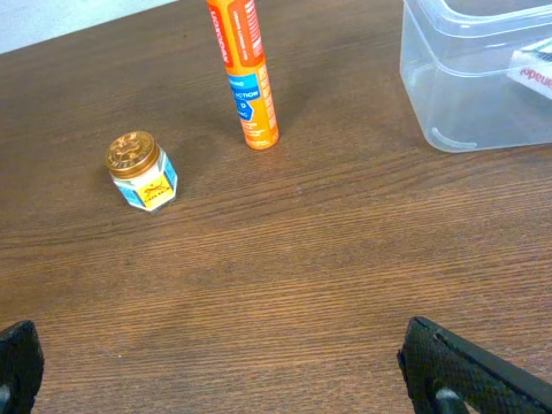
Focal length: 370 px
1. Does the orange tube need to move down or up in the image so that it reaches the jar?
down
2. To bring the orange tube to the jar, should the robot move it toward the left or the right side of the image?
left
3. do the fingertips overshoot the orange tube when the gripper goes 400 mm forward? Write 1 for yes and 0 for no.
1
